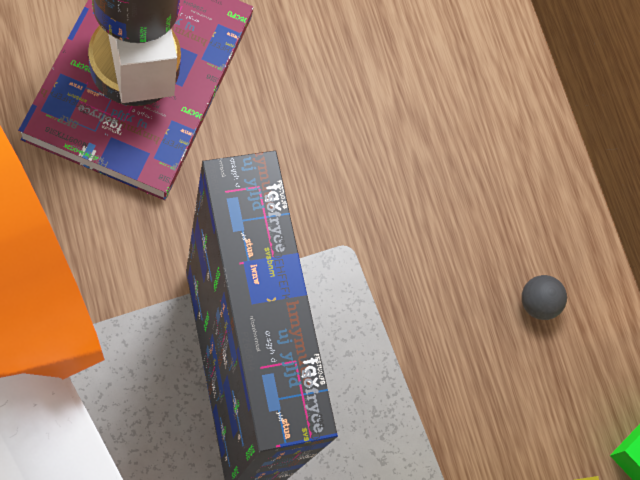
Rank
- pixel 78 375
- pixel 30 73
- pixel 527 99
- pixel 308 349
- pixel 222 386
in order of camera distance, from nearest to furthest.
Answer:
1. pixel 308 349
2. pixel 222 386
3. pixel 78 375
4. pixel 30 73
5. pixel 527 99

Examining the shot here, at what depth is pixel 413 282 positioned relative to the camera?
1068 mm

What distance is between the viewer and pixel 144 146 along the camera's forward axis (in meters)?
1.044

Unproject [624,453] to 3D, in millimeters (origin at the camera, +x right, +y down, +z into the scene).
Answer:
(277, 194, 1016)

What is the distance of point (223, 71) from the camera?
108.3 cm

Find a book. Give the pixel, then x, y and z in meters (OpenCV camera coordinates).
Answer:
[136,132], at (-0.172, -0.101, 1.047)

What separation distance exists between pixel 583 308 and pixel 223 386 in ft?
1.309

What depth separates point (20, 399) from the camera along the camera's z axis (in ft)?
1.197

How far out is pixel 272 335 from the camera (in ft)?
2.446

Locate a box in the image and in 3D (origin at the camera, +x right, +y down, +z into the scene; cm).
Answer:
(255,322), at (-4.3, 5.5, 74.7)

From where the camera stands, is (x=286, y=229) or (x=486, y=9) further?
(x=486, y=9)

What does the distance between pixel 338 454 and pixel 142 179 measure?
0.309 metres

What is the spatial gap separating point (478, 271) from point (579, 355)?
0.411ft

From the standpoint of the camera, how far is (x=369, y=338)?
3.423 ft

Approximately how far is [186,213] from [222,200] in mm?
290

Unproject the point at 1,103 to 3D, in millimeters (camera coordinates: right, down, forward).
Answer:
(-302, -130, 1059)

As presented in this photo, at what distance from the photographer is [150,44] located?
954mm

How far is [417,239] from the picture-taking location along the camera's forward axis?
108.2 centimetres

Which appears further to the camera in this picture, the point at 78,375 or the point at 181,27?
the point at 181,27
